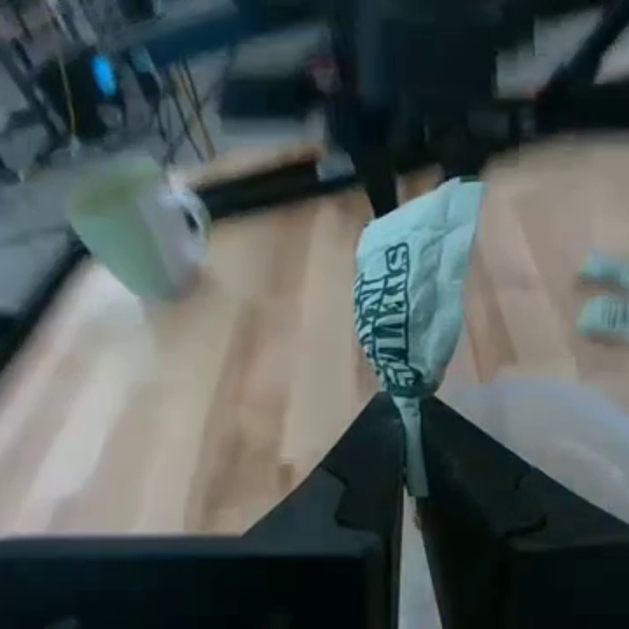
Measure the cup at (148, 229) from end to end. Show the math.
Real size ≈ 12.2 cm
Edges: (89, 174), (195, 273)
Size in pixels = √((195 − 89)² + (273 − 174)²) = 145 px
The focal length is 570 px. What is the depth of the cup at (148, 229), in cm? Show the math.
Distance from the camera = focal length × real size / size in pixels = 570 × 12.2 / 145 = 48.0 cm
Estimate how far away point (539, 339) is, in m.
0.344
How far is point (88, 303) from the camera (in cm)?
53.9
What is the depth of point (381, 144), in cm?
25.6
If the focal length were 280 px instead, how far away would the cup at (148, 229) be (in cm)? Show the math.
Distance from the camera = focal length × real size / size in pixels = 280 × 12.2 / 145 = 23.6 cm
